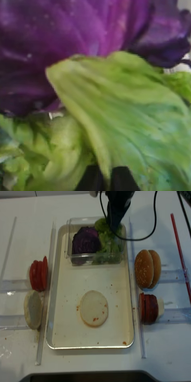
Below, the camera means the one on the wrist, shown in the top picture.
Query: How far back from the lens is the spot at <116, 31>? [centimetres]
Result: About 12.1 cm.
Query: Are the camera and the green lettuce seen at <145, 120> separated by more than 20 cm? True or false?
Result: False.
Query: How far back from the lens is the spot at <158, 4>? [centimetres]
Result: About 12.9 cm.
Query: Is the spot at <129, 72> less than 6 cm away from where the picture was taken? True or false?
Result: False.
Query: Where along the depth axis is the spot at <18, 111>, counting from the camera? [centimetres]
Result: About 12.6 cm.
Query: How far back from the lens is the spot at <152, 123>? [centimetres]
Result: About 12.1 cm.
